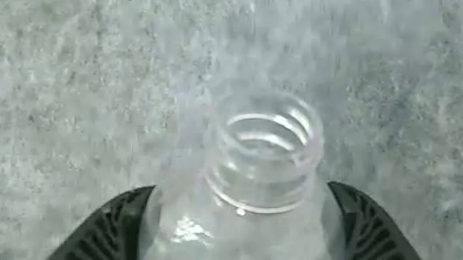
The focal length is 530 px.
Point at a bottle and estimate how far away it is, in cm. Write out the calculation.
Pixel: (243, 231)
Endpoints: (140, 243), (343, 243)
Size in the image = 343 - 140 = 203 px
Physical size: about 4.5 cm
Depth = focal length * physical size / size in the image = 530 * 4.5 / 203 = 11.7 cm
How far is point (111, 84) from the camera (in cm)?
17.7
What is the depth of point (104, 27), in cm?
17.9
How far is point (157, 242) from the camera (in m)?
0.12
